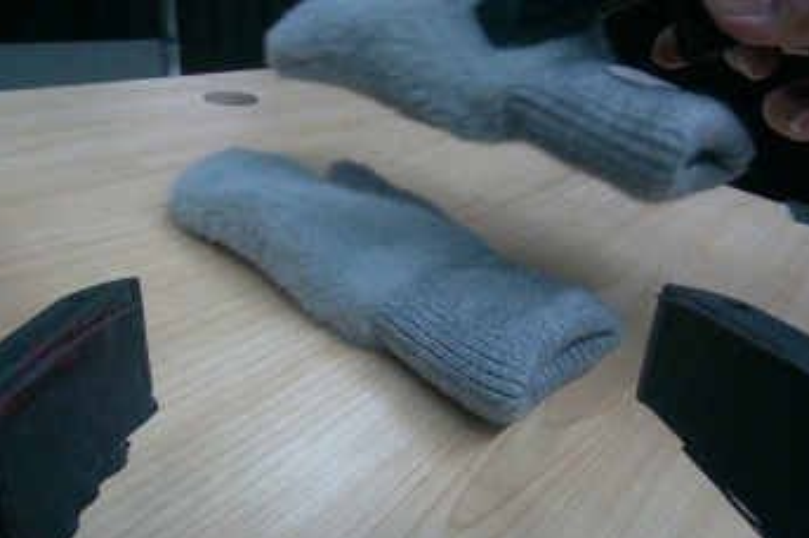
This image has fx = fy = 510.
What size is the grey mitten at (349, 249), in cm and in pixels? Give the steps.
Actual size ≈ 20.8 cm
Edge pixels: (199, 165), (573, 376)
Size in the image = sqrt((573 - 199)^2 + (376 - 165)^2) = 429 px
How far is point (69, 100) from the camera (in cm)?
42.3
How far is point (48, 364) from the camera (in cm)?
6.3
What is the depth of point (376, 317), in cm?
19.9
